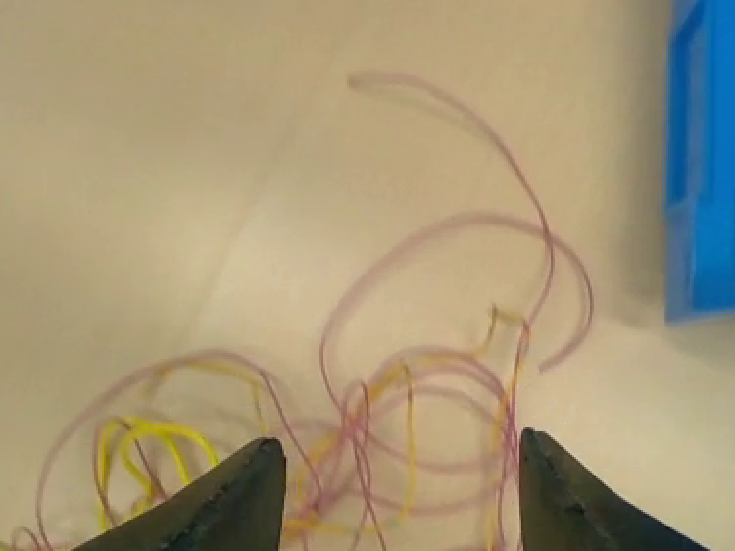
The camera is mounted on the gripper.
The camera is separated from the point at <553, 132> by 324 millimetres.
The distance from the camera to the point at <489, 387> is 307 millimetres.
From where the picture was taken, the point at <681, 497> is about 296 millimetres away.
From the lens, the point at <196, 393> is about 313 millimetres away.
